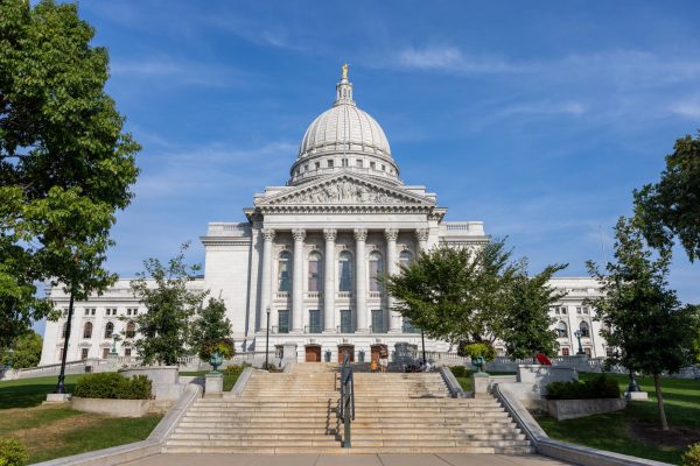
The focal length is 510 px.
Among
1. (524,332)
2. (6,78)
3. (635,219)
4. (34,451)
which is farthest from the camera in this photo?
(524,332)

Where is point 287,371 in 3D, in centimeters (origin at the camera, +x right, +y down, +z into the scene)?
(-398, 882, 3275)

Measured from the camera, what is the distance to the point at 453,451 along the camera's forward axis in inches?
675

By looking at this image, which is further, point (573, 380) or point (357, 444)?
point (573, 380)

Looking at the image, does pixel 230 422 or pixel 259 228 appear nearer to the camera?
pixel 230 422

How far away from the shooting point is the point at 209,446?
17656 millimetres

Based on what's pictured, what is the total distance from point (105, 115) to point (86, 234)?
15.9 ft

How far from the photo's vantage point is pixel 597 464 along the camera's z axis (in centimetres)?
1330

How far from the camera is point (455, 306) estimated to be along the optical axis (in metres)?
33.0

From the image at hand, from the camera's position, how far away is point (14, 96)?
18.2m

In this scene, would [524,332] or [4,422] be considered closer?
[4,422]

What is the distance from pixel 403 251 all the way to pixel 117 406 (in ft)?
143

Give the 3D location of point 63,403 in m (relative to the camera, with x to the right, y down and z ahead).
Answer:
(-12.45, 7.43, 22.33)

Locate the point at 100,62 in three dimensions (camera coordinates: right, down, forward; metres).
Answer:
(-10.53, -7.22, 21.70)

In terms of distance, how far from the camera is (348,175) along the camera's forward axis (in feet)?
200

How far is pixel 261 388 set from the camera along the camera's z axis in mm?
25625

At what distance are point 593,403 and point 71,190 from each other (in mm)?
22146

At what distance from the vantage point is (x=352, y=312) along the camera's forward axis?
193ft

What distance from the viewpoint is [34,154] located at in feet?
65.0

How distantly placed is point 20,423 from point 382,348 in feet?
128

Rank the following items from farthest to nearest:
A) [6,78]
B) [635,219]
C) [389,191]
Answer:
[389,191]
[635,219]
[6,78]

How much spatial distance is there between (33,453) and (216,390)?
8085 millimetres

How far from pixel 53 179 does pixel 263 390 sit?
43.3 ft
